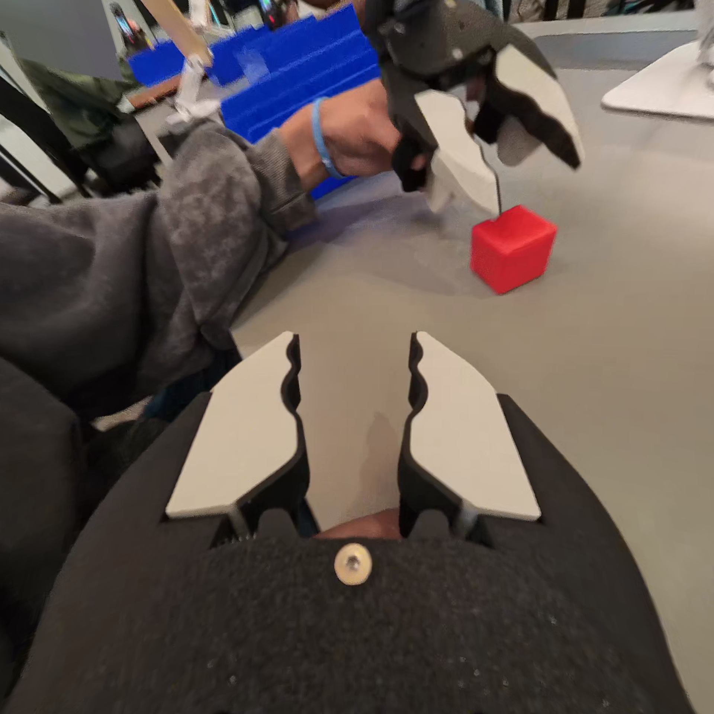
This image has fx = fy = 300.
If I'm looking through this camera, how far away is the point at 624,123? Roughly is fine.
32 cm
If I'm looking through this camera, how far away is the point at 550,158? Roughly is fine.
32 cm
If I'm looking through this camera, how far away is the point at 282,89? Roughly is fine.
46 cm
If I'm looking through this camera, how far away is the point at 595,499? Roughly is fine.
6 cm
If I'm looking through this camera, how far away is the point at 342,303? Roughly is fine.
28 cm
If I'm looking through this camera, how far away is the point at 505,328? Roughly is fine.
22 cm
